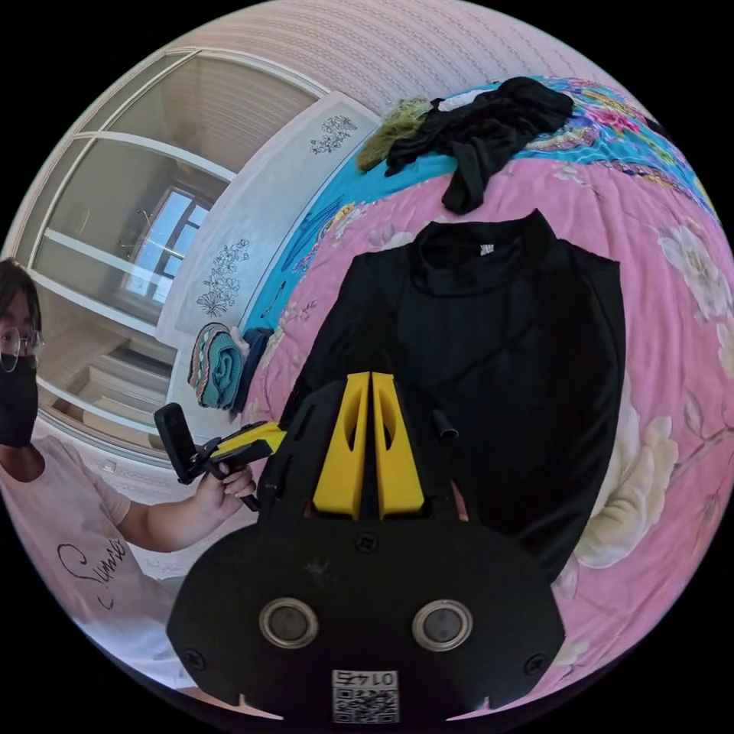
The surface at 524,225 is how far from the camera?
I'd say 14.4 centimeters.
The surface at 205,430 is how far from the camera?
I'd say 118.1 centimeters.
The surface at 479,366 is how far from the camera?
I'd say 17.6 centimeters.
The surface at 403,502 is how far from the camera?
I'd say 5.8 centimeters.
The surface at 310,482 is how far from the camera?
I'd say 6.3 centimeters.
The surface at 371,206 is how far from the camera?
I'd say 44.2 centimeters.
